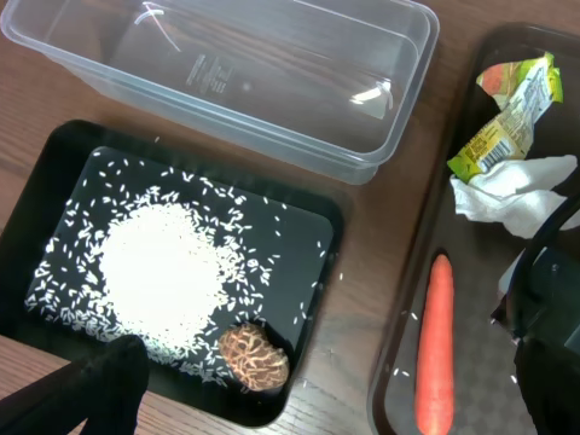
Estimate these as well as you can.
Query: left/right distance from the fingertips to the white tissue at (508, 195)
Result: right: 14.4 centimeters
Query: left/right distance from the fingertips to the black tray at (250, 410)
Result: left: 6.9 centimeters
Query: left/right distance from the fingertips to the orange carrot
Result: right: 8.1 centimeters
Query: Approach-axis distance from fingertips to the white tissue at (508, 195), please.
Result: 23.2 centimeters
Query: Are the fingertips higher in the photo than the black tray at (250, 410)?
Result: yes
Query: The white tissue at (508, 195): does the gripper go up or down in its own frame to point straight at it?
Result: down
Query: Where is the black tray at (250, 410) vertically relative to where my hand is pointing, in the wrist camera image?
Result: down: 21.0 centimeters
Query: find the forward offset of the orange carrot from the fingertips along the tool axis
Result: 16.8 centimeters
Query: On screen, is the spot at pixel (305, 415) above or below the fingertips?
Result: below
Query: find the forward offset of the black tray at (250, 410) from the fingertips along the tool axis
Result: 14.7 centimeters
